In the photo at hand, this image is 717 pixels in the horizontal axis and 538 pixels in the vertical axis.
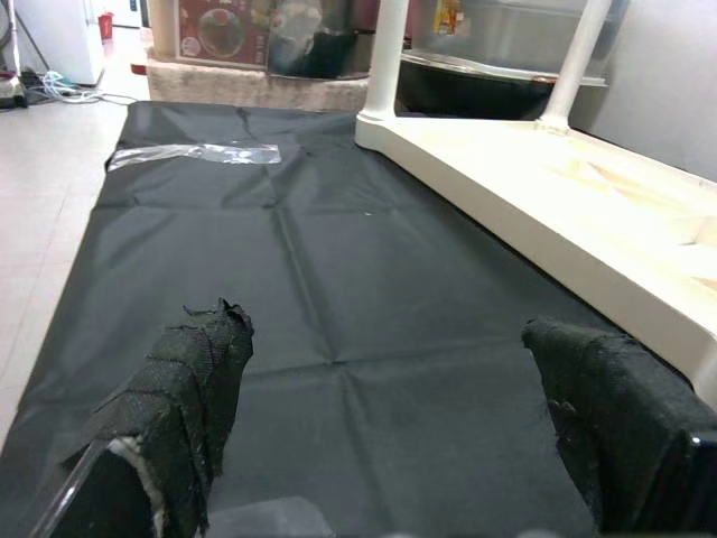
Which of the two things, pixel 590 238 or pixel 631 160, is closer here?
pixel 590 238

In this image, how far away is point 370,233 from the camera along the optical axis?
408 mm

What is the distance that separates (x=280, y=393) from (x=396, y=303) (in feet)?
0.375

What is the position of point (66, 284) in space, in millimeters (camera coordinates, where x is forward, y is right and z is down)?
(295, -193, 10)

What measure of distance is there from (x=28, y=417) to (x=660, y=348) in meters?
0.374

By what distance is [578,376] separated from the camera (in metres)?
0.086

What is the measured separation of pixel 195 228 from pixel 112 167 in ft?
0.502

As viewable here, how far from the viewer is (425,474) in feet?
0.696

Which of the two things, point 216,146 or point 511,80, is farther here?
point 511,80

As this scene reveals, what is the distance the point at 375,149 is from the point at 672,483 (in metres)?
0.586

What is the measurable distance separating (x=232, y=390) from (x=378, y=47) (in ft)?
1.929

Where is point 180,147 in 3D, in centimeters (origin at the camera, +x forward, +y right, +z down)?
(52.0, -20.8, -13.9)

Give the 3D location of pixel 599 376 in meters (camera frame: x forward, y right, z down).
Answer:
(0.079, 0.041, 0.019)

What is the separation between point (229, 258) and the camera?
13.45 inches

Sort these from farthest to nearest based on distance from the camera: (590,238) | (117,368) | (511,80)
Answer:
(511,80), (590,238), (117,368)

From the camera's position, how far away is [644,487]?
0.067 metres

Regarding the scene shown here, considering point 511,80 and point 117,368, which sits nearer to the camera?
point 117,368

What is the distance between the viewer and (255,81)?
3.225ft

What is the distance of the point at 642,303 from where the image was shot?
12.61 inches

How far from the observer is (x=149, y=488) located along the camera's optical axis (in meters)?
0.063

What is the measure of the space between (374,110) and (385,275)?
343 millimetres

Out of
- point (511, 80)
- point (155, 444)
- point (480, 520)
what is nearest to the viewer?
point (155, 444)

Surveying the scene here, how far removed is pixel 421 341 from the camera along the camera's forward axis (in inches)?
11.51
